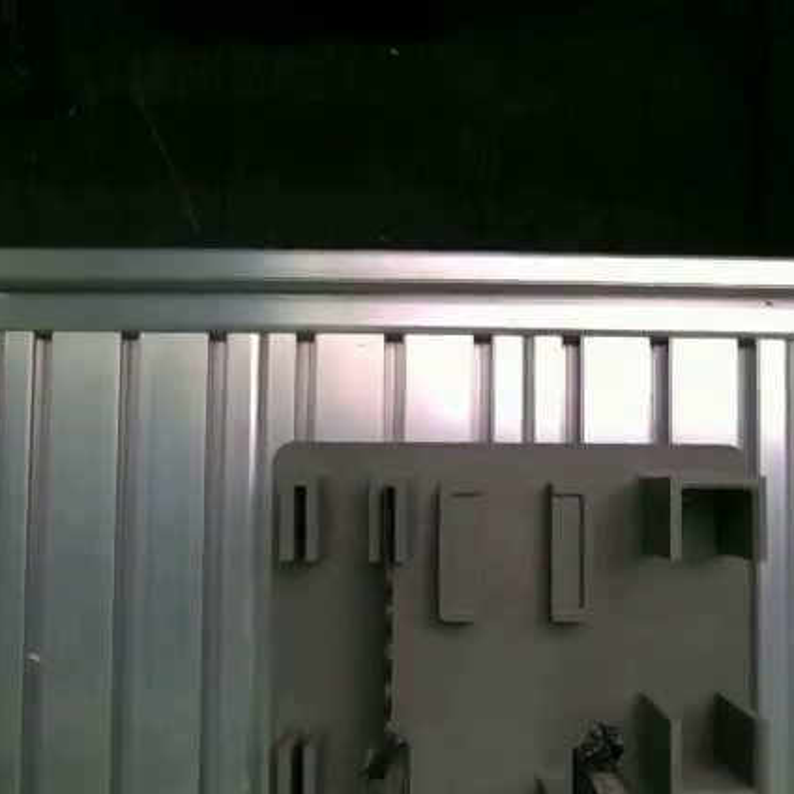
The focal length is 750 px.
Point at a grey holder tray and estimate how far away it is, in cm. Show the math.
Position in the image: (566, 588)
Opposite edges: (274, 669), (751, 669)
Apparent size = 751 - 274 = 477 px
Actual size ≈ 20.8 cm
Distance from the camera = focal length · actual size / apparent size = 750 · 20.8 / 477 = 32.7 cm
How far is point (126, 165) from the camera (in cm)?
112.9
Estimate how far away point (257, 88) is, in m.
1.137
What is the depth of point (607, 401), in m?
0.333
